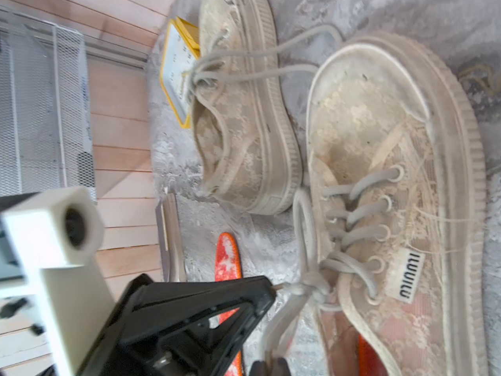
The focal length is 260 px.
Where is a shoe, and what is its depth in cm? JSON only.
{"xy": [245, 140], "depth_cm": 23.5}
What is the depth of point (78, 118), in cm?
54.4
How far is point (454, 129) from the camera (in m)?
0.14
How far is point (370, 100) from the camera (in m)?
0.16
